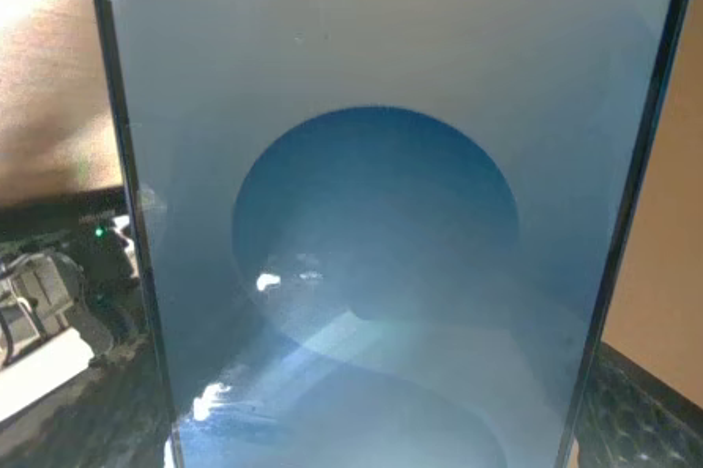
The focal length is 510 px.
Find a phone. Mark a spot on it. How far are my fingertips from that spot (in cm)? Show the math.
Where the fingertips would meet: at (377, 366), depth ≈ 9.5 cm
Phone: at (390, 59), depth ≈ 6.9 cm
Forward = object depth − fingertip depth = 6.9 − 9.5 = -2.6 cm
Right of the fingertips ≈ 0.2 cm
Down from the fingertips ≈ -5.1 cm
Straight-line distance = √(forward² + right² + down²) = √((-2.6)² + 0.2² + (-5.1)²) = 5.7 cm
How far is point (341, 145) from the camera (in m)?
0.074
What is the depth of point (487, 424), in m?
0.091
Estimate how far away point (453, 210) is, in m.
0.077
